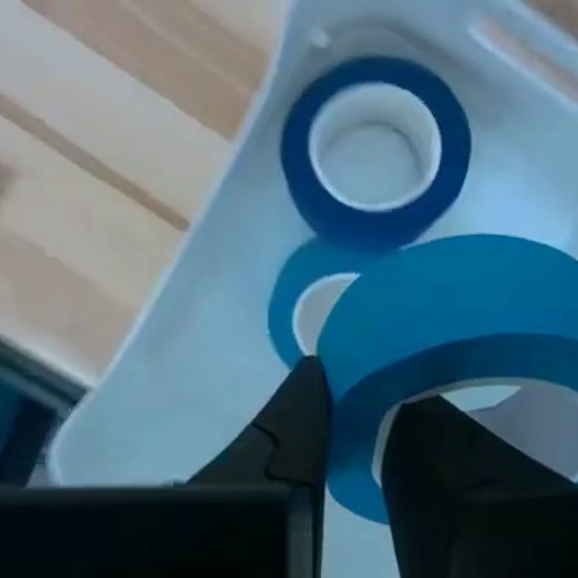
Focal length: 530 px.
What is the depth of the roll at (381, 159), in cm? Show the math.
Physical size ≈ 6.8 cm
Opposite edges: (308, 86), (438, 215)
Size in the image = √((438 − 308)² + (215 − 86)²) = 183 px
Distance from the camera = focal length × physical size / size in the image = 530 × 6.8 / 183 = 19.7 cm
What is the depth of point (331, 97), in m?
0.190
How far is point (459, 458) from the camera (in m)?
0.066
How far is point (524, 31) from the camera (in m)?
0.191
